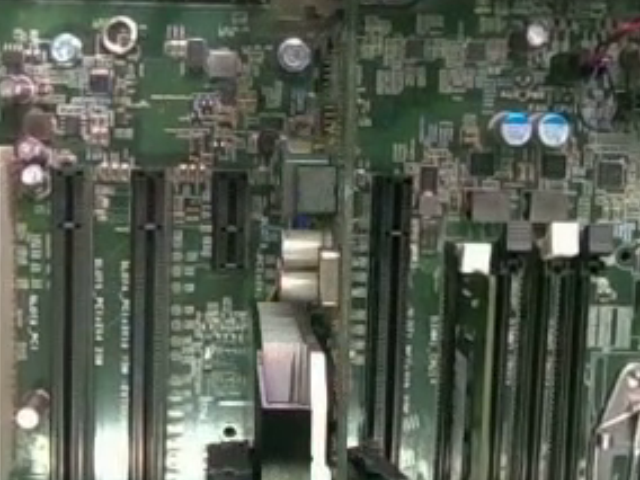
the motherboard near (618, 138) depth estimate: 23.4 cm
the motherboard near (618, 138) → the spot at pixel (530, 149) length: 2.3 cm
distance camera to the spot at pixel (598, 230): 22.0 cm
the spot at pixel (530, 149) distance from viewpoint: 23.3 cm
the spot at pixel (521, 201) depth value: 23.4 cm
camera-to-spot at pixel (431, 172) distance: 23.2 cm
